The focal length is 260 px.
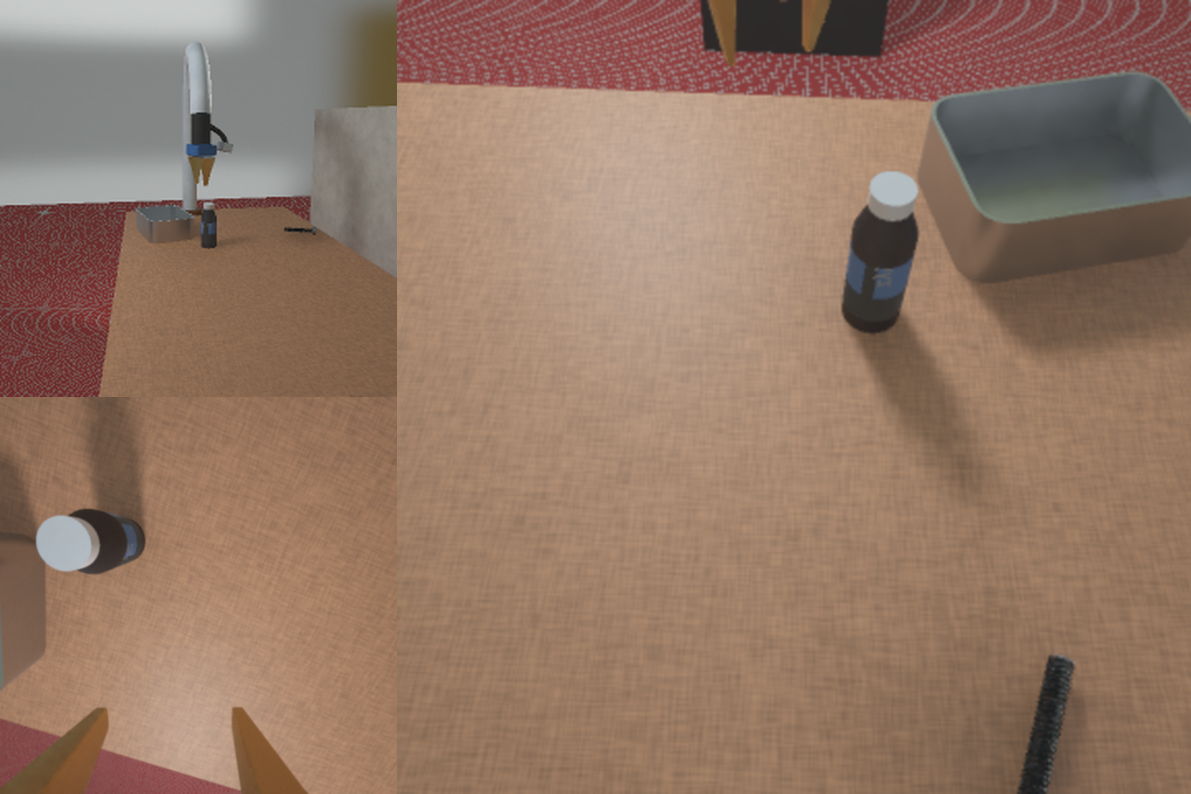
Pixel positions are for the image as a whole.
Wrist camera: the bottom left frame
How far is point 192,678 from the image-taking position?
0.301 m

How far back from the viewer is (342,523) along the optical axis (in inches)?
10.48

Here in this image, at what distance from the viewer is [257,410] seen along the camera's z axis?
24.3 centimetres

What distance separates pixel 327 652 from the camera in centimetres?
29.6

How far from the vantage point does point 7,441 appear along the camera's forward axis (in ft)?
0.804

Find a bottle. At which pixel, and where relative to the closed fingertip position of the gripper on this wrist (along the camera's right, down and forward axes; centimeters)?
[89,542], offset (-5.0, -7.2, 5.2)

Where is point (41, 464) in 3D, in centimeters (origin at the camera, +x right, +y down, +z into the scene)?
(-14.9, -12.4, 25.0)

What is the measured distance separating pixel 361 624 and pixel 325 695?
91 mm

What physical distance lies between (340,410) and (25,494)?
0.307 metres

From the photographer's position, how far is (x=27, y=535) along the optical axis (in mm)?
264

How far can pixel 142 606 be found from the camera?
282 mm

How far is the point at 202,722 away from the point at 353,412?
1.165 feet

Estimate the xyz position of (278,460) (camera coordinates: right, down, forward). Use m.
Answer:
(0.076, -0.128, 0.252)

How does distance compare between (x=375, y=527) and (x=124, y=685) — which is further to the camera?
(x=124, y=685)

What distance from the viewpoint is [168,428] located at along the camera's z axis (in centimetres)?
24.5

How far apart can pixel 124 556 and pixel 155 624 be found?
10.8 centimetres
